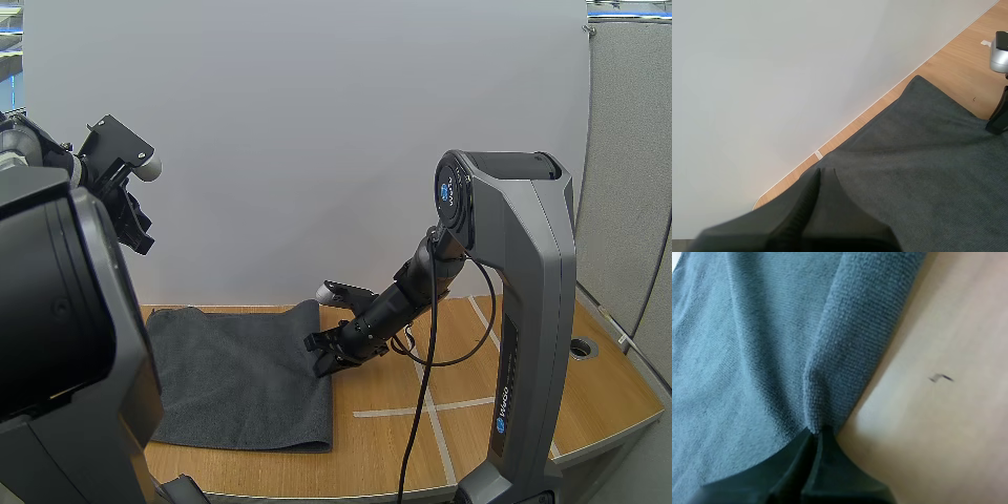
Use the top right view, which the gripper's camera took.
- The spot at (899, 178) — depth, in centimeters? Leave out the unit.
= 37.9
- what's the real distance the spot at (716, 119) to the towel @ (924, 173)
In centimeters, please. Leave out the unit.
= 35.6
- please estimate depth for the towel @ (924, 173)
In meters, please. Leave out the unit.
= 0.365
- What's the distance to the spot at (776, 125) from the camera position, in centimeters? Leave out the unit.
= 37.7
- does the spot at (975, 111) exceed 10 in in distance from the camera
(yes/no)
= Yes
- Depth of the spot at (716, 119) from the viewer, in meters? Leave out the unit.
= 0.307
